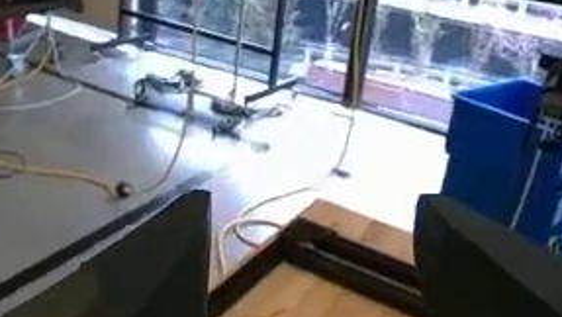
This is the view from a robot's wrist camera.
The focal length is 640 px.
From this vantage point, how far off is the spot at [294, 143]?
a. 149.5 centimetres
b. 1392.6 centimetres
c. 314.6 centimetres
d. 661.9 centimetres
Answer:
c. 314.6 centimetres
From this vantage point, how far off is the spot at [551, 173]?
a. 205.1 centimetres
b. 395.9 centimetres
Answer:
a. 205.1 centimetres
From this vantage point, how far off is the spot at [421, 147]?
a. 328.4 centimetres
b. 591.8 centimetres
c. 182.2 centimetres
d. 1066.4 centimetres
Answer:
a. 328.4 centimetres
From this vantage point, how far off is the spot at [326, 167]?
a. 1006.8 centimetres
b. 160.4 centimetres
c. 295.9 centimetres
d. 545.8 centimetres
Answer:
c. 295.9 centimetres
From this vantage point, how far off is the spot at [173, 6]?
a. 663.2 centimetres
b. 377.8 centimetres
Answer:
b. 377.8 centimetres
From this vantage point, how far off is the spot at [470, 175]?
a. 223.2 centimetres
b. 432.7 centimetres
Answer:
a. 223.2 centimetres
